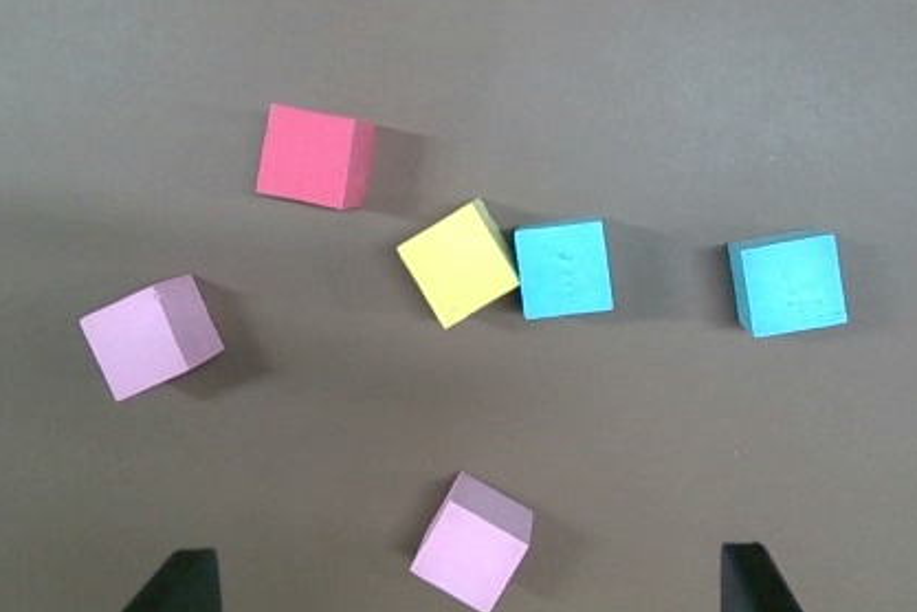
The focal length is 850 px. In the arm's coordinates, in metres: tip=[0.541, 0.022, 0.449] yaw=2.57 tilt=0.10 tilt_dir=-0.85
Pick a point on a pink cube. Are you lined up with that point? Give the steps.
Pink cube: at (315, 159)
Spot straight below the gripper: (562, 283)
Offset right in the image ~ -0.161 m
Offset up in the image ~ 0.082 m
Image right, in the arm's axes = (cos(yaw), sin(yaw)) = (cos(2.57), sin(2.57)) = (-0.841, 0.541)
Image up, in the arm's axes = (-sin(yaw), cos(yaw)) = (-0.541, -0.841)
Move = offset right * image right + offset up * image up = -0.161 * (-0.841, 0.541) + 0.082 * (-0.541, -0.841) = (0.091, -0.156) m
Goal = tip + move = (0.541, 0.022) + (0.091, -0.156) = (0.632, -0.134) m
Length of the move = sqrt(0.091**2 + (-0.156)**2) = 0.181 m
Lined up (within 0.02 m)? 0.181 >= 0.02, so no
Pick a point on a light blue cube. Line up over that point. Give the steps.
Light blue cube: at (790, 287)
Spot straight below the gripper: (562, 283)
Offset right in the image ~ 0.147 m
Offset up in the image ~ -0.003 m
Image right, in the arm's axes = (cos(yaw), sin(yaw)) = (cos(2.57), sin(2.57)) = (-0.841, 0.541)
Image up, in the arm's axes = (-sin(yaw), cos(yaw)) = (-0.541, -0.841)
Move = offset right * image right + offset up * image up = 0.147 * (-0.841, 0.541) + (-0.003) * (-0.541, -0.841) = (-0.122, 0.082) m
Goal = tip + move = (0.541, 0.022) + (-0.122, 0.082) = (0.419, 0.104) m
Length of the move = sqrt((-0.122)**2 + 0.082**2) = 0.147 m
Lined up before the move (within 0.02 m)? 0.147 >= 0.02, so no
